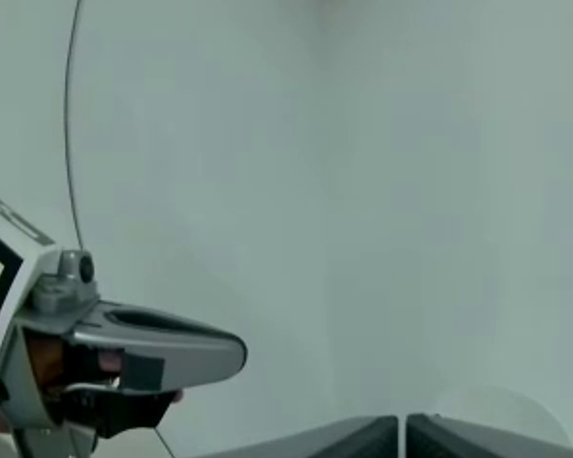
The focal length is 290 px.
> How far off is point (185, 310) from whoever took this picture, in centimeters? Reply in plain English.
The range from the camera to point (185, 310) is 73.1 cm.
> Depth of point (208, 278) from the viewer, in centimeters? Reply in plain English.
Point (208, 278) is at a depth of 77.8 cm.
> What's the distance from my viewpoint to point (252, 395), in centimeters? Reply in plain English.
Looking through the camera, point (252, 395) is about 80.8 cm away.
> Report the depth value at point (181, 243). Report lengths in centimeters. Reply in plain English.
In camera coordinates, point (181, 243) has a depth of 74.7 cm.
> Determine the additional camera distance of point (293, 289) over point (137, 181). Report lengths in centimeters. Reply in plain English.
Compared with point (137, 181), point (293, 289) is farther from the lens by 23.8 cm.
